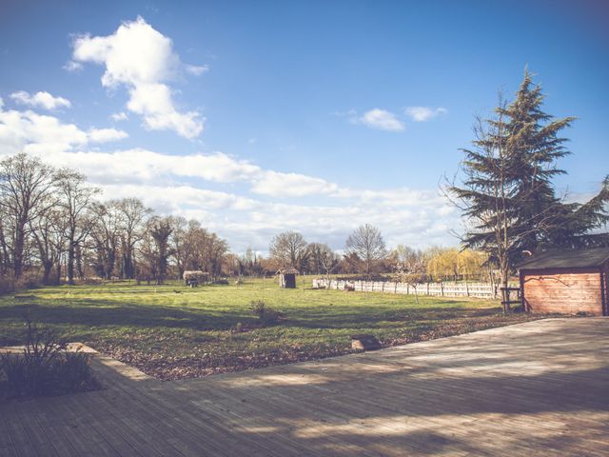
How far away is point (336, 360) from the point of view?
9219 mm

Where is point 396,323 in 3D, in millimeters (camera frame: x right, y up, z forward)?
(3946, -4068, 15695)

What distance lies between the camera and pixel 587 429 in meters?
4.60

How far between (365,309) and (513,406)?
1562 centimetres

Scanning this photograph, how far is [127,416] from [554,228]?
2571 cm

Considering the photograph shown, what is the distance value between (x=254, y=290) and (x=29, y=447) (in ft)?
116

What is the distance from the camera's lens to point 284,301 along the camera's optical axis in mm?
26641

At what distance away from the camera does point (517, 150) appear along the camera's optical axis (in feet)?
77.4

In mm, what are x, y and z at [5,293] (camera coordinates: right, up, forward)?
(-24029, -5234, 29328)

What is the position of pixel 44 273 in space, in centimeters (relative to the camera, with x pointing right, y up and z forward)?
(-3175, -551, 4456)

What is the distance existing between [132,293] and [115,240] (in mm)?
32496

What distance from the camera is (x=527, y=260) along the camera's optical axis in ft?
63.0

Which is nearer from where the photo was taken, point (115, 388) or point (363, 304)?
point (115, 388)

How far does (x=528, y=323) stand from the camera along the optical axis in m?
14.7

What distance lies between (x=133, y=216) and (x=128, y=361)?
5600 centimetres

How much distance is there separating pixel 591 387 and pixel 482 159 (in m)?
20.7

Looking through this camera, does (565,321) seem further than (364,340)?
Yes

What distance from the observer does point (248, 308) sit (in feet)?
70.0

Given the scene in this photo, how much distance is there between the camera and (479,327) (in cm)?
1364

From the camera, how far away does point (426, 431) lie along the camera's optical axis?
15.3 ft

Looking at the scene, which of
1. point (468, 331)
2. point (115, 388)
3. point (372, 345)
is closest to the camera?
point (115, 388)

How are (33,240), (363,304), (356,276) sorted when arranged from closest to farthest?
(363,304)
(33,240)
(356,276)

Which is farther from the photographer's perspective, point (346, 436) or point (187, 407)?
point (187, 407)
